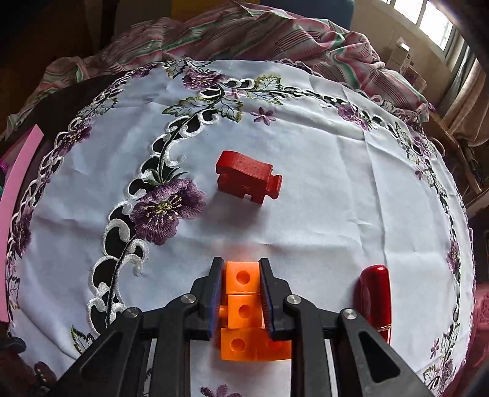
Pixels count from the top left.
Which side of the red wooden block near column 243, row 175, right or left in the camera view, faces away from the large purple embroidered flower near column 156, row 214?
Right
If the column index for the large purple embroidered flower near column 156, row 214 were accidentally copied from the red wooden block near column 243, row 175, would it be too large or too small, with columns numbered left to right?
Too large
